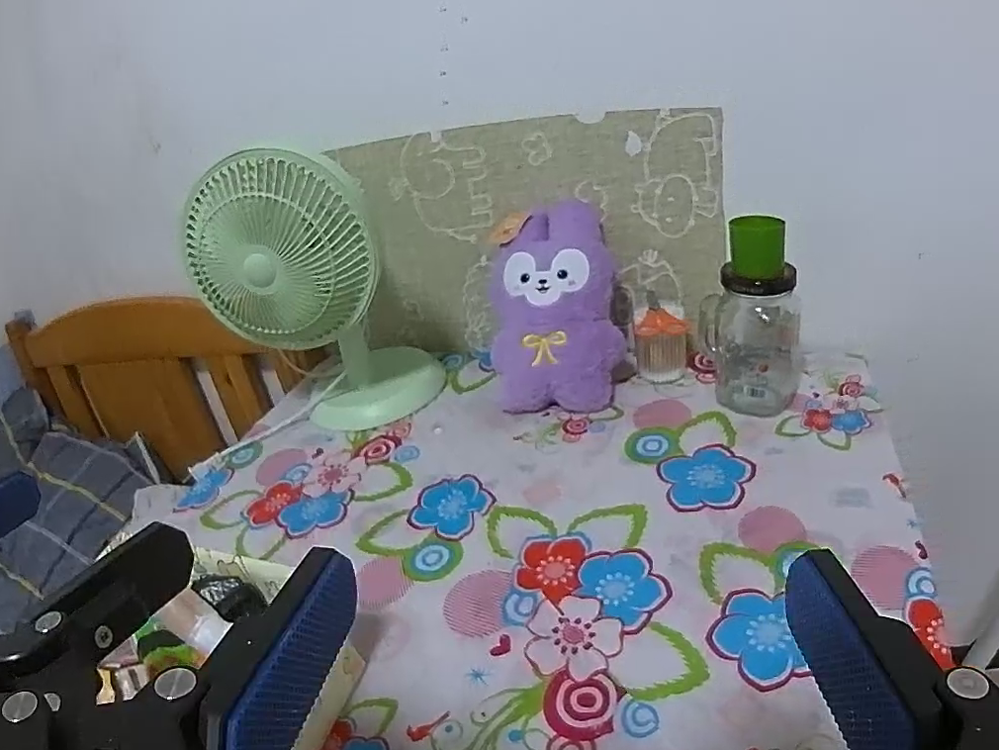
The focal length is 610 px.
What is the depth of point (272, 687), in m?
0.074
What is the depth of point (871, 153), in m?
0.553
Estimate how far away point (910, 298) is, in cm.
62.0
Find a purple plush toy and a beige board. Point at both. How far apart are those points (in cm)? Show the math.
Purple plush toy: pixel (560, 345), depth: about 60.0 cm
Beige board: pixel (653, 167), depth: about 61.7 cm
Offset across the image: about 21.8 cm
Depth offset = 61.7 - 60.0 = 1.7 cm
Straight-line distance = sqrt(offset across the image^2 + depth offset^2) = sqrt(21.8^2 + 1.7^2) = 21.9 cm
